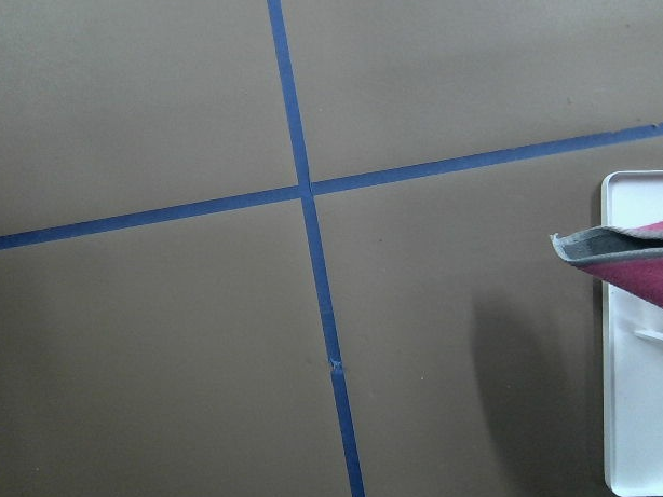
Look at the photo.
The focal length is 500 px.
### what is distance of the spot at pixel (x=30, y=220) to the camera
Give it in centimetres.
The depth is 38.1 cm.

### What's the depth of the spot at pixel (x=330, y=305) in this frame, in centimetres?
Roughly 37.8 cm from the viewpoint.

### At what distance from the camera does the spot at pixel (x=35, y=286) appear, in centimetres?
It's roughly 38.1 cm from the lens.

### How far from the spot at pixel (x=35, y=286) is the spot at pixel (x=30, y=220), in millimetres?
The distance is about 50 mm.

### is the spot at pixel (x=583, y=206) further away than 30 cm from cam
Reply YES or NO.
YES

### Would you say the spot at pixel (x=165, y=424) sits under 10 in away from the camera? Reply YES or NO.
NO

